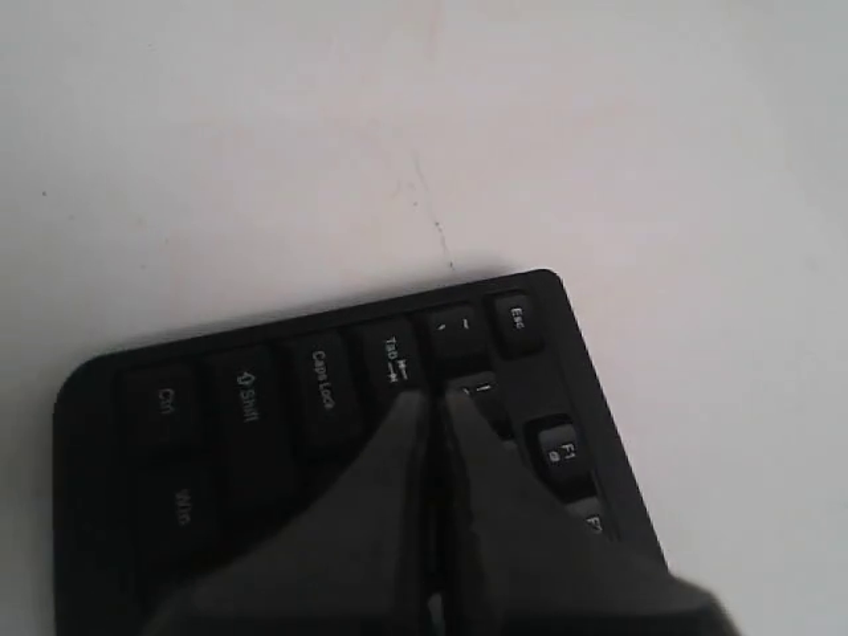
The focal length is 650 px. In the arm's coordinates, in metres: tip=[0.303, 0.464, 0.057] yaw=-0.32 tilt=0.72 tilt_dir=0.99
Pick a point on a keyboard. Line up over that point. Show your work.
Keyboard: pixel (195, 444)
Where the gripper would land: (370, 489)
Error right in the image ≈ -0.045 m
Error up in the image ≈ 0.009 m
Image right, in the arm's axes = (cos(yaw), sin(yaw)) = (cos(-0.32), sin(-0.32)) = (0.949, -0.315)
Image up, in the arm's axes = (-sin(yaw), cos(yaw)) = (0.315, 0.949)
Move = error right · image right + error up · image up = -0.045 · (0.949, -0.315) + 0.009 · (0.315, 0.949) = (-0.040, 0.023) m
Goal = tip + move = (0.303, 0.464) + (-0.040, 0.023) = (0.263, 0.487) m
Distance to move = √((-0.040)² + 0.023²) = 0.046 m
Lined up before the move (within 0.02 m)? 0.046 ≥ 0.02, so no
